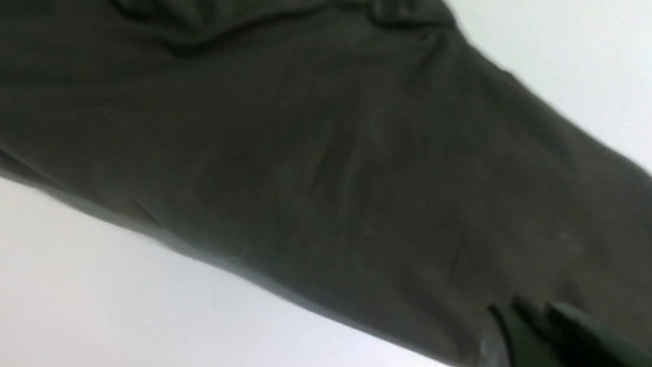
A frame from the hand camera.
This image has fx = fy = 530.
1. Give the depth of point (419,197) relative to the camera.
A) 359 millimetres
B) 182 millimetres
A)
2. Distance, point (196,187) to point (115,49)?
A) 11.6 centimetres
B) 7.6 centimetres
A)
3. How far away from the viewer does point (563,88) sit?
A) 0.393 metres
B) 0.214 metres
A)
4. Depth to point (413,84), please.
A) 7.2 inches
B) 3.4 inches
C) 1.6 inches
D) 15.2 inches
D)
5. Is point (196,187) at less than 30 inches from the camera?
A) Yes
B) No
A)
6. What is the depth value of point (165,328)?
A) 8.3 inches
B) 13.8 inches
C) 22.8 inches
B)
